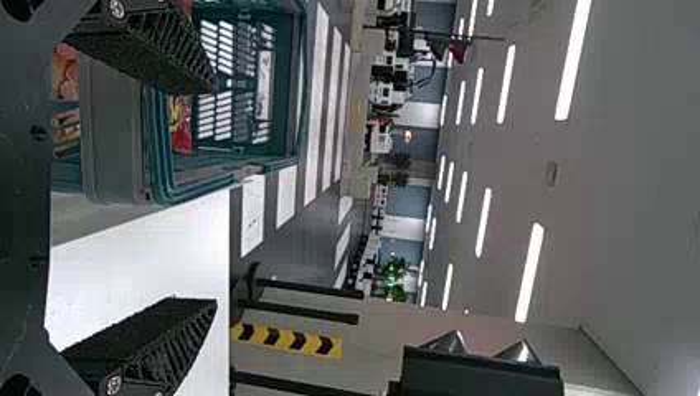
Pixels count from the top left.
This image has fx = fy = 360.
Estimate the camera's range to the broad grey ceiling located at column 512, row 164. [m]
Roughly 5.204 m from the viewpoint.

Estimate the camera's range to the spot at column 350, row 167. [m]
Roughly 6.976 m from the viewpoint.

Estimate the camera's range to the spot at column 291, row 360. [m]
Roughly 2.520 m from the viewpoint.

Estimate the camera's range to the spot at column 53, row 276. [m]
Roughly 0.316 m from the viewpoint.

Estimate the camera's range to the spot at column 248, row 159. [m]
Roughly 0.400 m from the viewpoint.

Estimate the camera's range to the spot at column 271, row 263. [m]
Roughly 3.276 m from the viewpoint.

